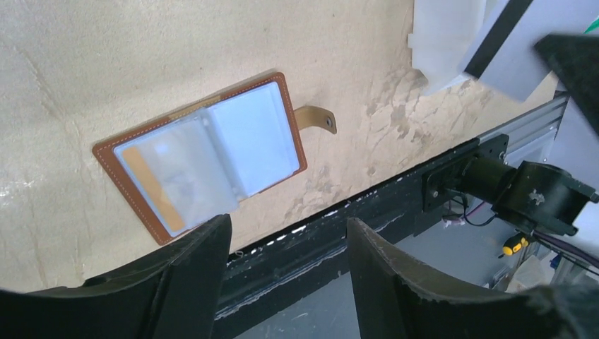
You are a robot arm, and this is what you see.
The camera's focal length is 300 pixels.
the card holder seen at x=212, y=152 offset left or right of the jaws: Left by 6.8 centimeters.
forward distance from fingertips along the approach axis to the card holder seen at x=212, y=152: 10.2 centimeters.
